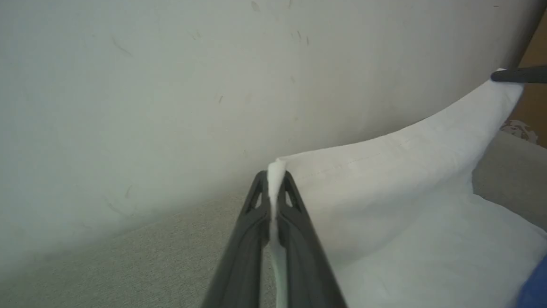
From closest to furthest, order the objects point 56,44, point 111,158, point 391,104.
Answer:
point 56,44
point 111,158
point 391,104

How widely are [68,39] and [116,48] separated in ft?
0.168

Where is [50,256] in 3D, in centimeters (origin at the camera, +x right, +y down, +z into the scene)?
(-39.8, 18.3, 41.6)

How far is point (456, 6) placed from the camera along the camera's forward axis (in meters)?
0.537

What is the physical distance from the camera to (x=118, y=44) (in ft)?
0.987

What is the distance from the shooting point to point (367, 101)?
57.5cm

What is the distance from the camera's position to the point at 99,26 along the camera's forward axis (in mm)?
282

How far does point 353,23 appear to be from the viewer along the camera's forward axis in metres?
0.439

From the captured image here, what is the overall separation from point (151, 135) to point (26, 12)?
20.5 cm

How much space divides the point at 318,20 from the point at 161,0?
0.835ft

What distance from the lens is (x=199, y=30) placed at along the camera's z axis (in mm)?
333

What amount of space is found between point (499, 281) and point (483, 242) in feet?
0.129

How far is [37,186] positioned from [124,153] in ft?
0.426

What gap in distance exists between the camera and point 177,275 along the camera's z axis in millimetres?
279

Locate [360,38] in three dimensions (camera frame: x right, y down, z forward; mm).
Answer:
(179, -239, 463)

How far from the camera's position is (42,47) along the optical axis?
26.8cm

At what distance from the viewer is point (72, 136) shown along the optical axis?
33.5cm

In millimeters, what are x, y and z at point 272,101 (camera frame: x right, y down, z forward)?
(-2, -103, 452)

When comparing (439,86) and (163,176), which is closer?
(163,176)

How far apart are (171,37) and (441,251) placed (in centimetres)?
41.0

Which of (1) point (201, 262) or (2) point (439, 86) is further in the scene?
(2) point (439, 86)

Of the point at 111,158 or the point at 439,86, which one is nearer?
the point at 111,158

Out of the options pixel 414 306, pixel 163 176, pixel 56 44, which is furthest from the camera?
pixel 163 176
